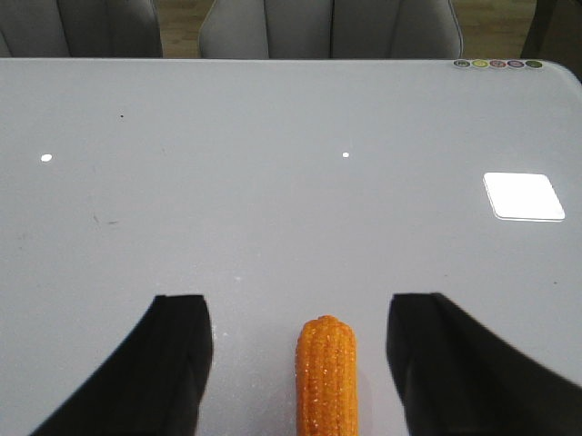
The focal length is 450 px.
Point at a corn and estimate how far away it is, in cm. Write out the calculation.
Location: (326, 381)
Edges: (295, 376), (355, 375)
Size in pixels = sqrt((355 - 295)^2 + (376 - 375)^2) = 60 px
Real size: about 4.3 cm
Depth = focal length * real size / size in pixels = 450 * 4.3 / 60 = 32.2 cm
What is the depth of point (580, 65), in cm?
128.8
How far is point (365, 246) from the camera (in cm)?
45.8
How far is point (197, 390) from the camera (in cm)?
10.0
